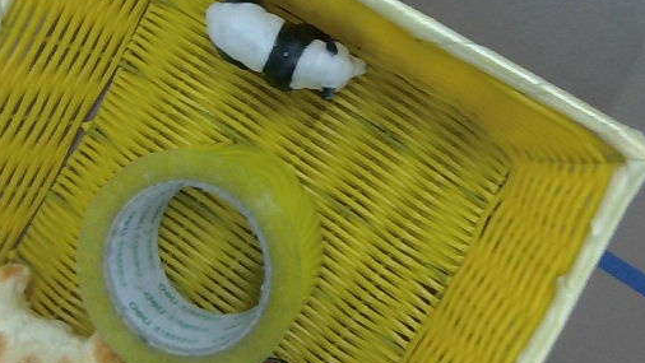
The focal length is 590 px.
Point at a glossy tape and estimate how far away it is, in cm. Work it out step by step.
Location: (291, 238)
Edges: (77, 279), (320, 254)
Apparent size = sqrt((320 - 77)**2 + (279 - 254)**2) = 244 px
True size ~ 11.9 cm
Depth = focal length * true size / apparent size = 590 * 11.9 / 244 = 28.8 cm
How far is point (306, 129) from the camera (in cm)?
32.3
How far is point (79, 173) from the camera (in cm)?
33.7
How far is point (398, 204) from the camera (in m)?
0.32
